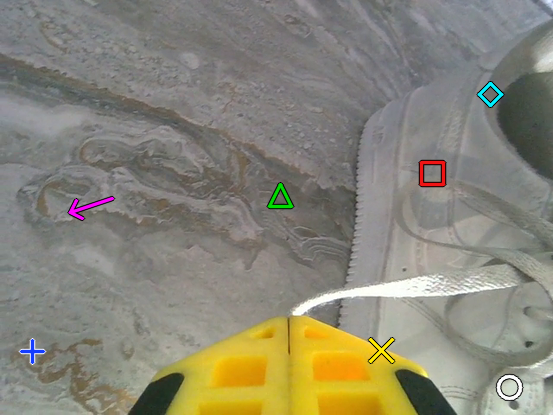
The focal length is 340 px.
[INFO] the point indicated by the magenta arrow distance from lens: 0.14 metres
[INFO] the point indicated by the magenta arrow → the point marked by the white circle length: 0.20 metres
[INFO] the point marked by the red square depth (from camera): 0.17 metres
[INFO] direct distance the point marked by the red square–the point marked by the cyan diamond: 0.05 metres
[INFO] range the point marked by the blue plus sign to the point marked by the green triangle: 0.13 metres
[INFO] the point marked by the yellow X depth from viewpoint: 0.07 metres
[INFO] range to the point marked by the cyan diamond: 0.16 metres
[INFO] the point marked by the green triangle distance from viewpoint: 0.19 metres
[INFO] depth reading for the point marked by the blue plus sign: 0.12 metres
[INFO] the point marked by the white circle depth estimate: 0.14 metres
